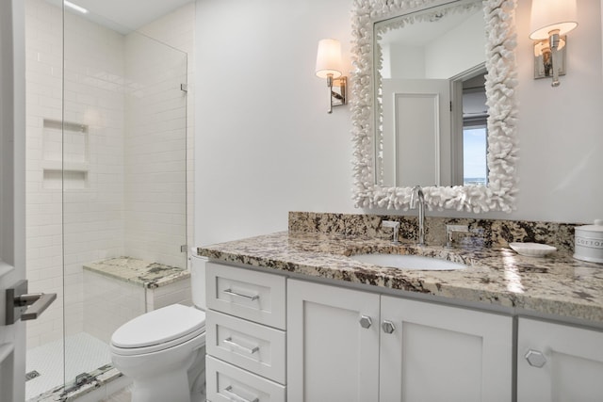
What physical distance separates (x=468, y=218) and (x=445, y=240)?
0.13 metres

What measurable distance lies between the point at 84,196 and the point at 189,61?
122 centimetres

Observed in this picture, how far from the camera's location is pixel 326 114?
1605mm

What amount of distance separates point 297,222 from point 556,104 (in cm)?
120

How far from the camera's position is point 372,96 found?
1.46 m

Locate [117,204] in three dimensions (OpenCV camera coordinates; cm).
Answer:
(-141, 3, 231)

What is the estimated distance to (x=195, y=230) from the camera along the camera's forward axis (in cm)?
221

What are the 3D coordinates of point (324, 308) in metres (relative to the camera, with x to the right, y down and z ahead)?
(0.07, 0.33, 0.92)

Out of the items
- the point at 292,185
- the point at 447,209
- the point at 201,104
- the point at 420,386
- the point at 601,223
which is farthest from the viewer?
the point at 201,104

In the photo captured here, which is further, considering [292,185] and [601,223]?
[292,185]

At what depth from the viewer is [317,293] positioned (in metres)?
0.92

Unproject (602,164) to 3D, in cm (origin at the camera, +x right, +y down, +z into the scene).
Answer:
(103, -13, 103)

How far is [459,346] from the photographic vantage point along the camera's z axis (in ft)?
2.39

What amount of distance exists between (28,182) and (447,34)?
2.70 metres

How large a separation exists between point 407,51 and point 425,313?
1.17 meters

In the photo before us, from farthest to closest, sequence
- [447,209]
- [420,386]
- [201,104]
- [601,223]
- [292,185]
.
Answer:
[201,104], [292,185], [447,209], [601,223], [420,386]

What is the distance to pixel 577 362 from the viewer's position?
617 mm

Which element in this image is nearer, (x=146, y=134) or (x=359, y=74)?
(x=359, y=74)

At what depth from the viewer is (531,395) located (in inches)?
25.4

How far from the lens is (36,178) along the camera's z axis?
2143 millimetres

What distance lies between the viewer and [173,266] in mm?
2297

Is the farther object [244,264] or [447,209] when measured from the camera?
[447,209]

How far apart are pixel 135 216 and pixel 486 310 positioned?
2400 mm
